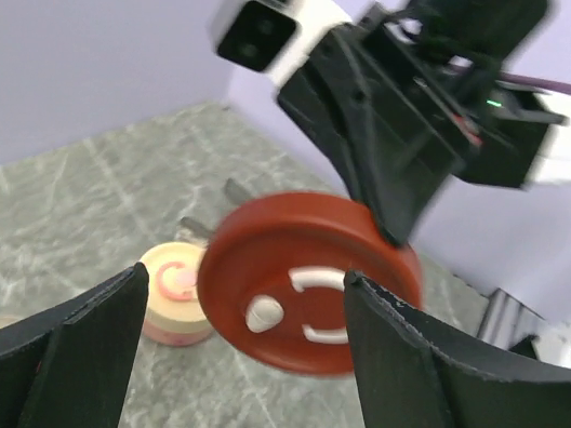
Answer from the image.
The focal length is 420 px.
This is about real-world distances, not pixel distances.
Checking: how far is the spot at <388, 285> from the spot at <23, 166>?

roughly 616 mm

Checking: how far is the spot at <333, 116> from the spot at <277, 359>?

roughly 138 mm

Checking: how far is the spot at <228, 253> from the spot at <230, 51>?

roughly 130 mm

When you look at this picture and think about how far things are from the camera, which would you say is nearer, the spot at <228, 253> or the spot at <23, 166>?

That's the spot at <228, 253>.

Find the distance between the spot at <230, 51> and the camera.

It's roughly 258 mm from the lens.

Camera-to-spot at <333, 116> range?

231 mm from the camera.

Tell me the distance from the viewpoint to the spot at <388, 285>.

Roughly 195 mm.

